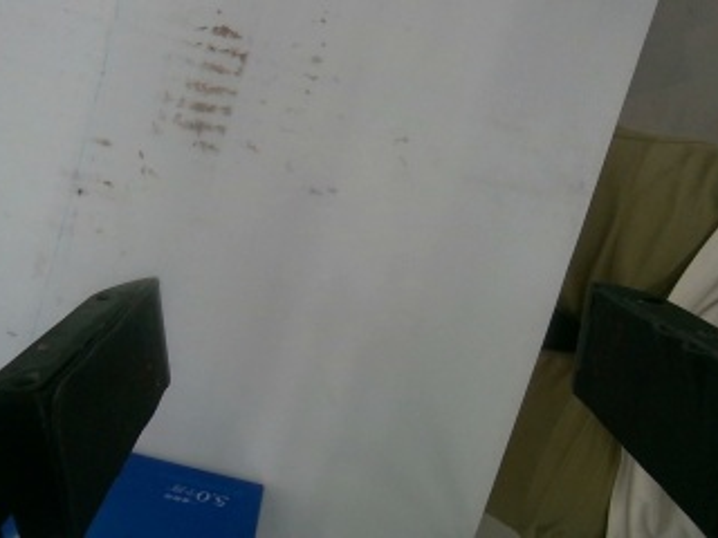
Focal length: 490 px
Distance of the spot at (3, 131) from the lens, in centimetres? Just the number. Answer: 26.5
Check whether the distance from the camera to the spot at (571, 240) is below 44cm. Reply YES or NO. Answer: YES
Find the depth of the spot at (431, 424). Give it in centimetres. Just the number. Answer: 30.7
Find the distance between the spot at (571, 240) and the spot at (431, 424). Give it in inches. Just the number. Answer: 5.6
